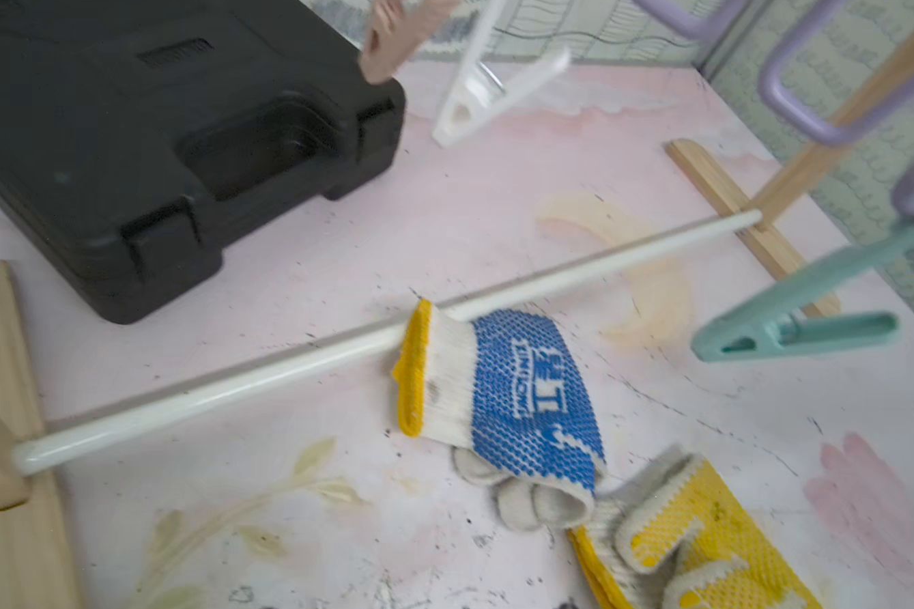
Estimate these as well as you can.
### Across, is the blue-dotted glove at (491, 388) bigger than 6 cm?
Yes

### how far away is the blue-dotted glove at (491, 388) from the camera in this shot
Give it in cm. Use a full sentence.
The distance from the camera to the blue-dotted glove at (491, 388) is 27.6 cm.

